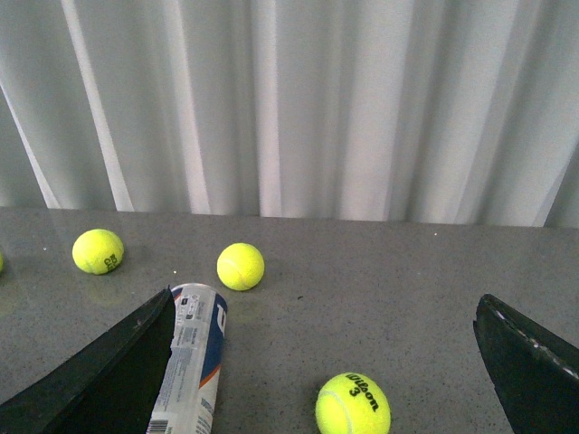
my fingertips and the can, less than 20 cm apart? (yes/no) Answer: No
